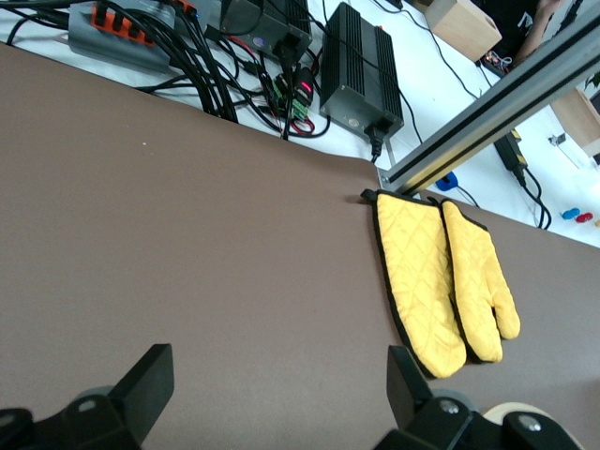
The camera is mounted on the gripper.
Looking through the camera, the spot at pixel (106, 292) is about 264 millimetres away.
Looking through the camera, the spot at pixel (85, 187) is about 291 millimetres away.
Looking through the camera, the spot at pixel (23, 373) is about 219 millimetres away.
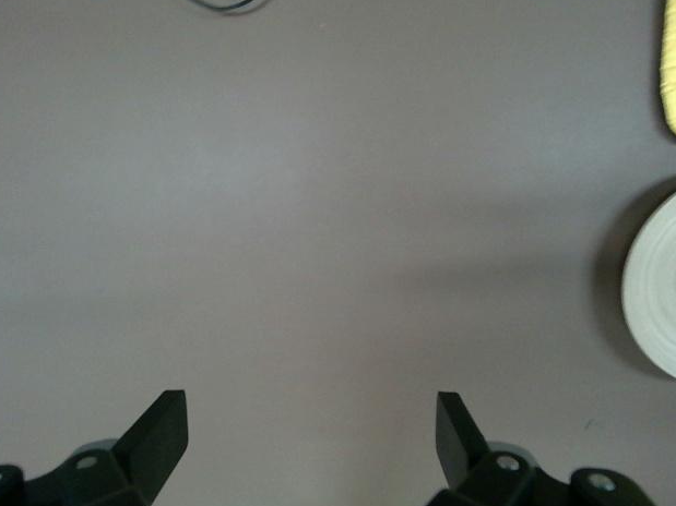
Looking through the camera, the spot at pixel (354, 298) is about 602 millimetres away.
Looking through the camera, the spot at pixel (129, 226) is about 606 millimetres away.
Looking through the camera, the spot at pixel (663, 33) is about 527 millimetres away.
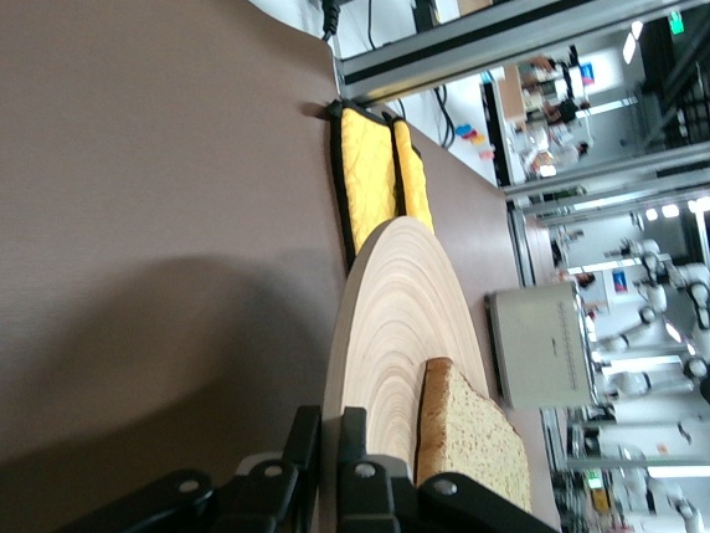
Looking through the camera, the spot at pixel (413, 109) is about 766 millimetres away.
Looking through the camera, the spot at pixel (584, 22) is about 383 millimetres away.
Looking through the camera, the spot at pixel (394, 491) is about 116 millimetres away.
